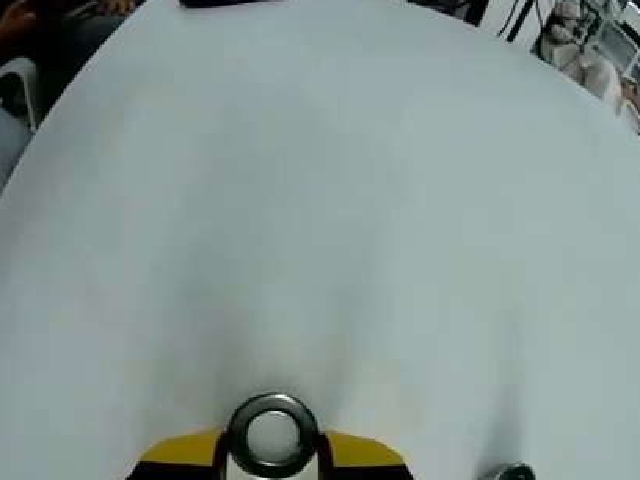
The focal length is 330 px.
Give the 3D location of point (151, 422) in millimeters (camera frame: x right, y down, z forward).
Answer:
(-65, 71, 103)

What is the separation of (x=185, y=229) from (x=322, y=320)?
7.3cm

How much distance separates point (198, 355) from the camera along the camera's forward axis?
0.391 feet

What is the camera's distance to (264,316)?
5.15 inches

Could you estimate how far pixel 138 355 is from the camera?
0.376ft

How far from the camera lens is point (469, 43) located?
29.0 cm

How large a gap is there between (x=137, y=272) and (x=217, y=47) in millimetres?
183

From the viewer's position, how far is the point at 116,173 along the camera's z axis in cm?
15.3

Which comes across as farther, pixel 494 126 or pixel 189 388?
pixel 494 126

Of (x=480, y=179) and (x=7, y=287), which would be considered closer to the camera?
(x=7, y=287)

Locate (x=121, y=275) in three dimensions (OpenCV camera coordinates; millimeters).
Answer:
(-88, 14, 129)

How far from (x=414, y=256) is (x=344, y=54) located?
168 millimetres

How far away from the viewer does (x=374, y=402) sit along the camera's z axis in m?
0.122

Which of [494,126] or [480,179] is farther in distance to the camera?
[494,126]

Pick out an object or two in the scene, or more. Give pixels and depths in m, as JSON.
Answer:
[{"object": "large washer", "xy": [273, 436], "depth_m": 0.110}]

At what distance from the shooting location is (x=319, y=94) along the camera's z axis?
7.77 inches

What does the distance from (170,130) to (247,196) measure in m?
0.067

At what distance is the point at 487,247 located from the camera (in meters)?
0.165
